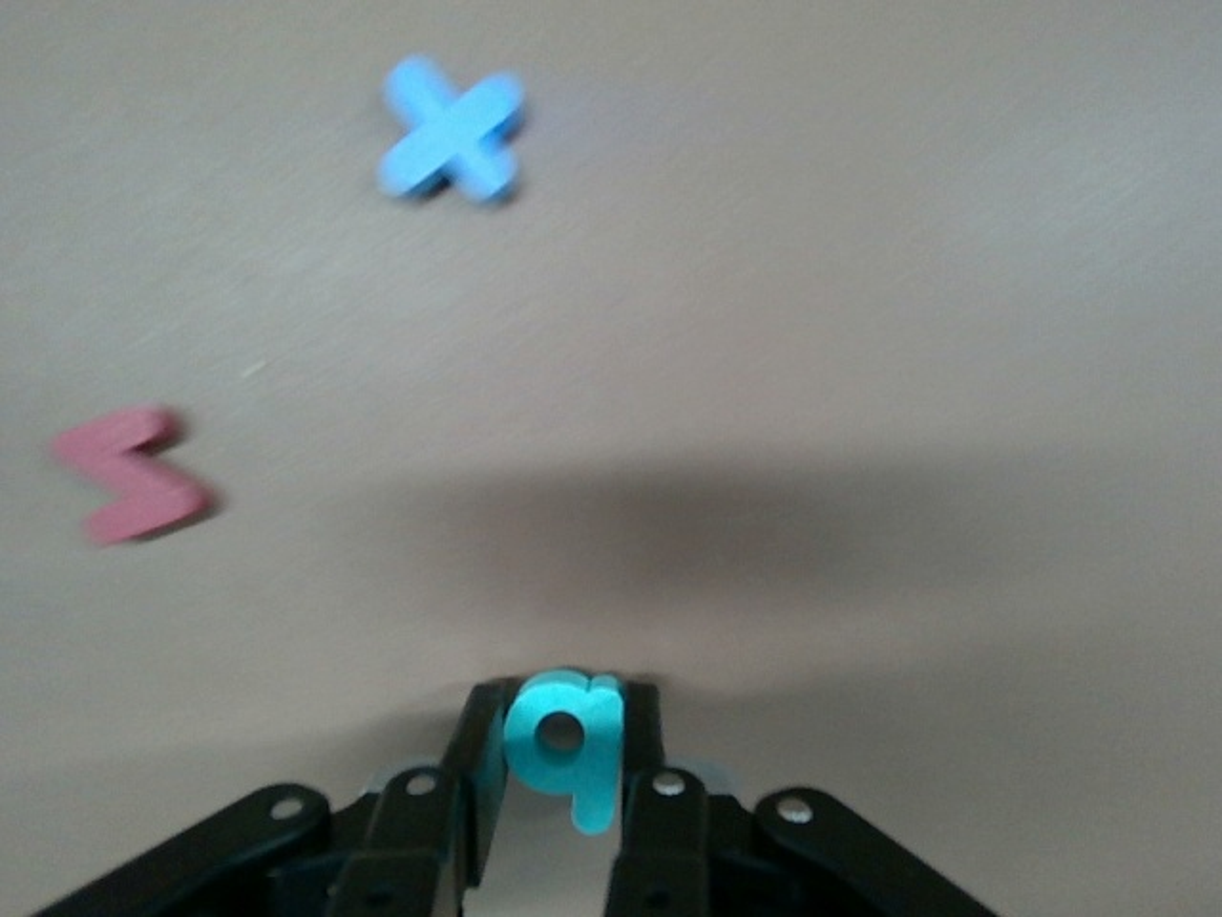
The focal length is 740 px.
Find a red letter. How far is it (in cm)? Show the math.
Location: (132, 476)
Edges: (109, 414), (158, 531)
Size in the image = sqrt((158 - 109)^2 + (531 - 414)^2) = 127 px
True size: about 2.5 cm
Distance = focal length * true size / size in the image = 740 * 2.5 / 127 = 14.6 cm
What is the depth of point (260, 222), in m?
0.154
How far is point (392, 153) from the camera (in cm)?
14.6
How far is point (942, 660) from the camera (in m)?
0.170
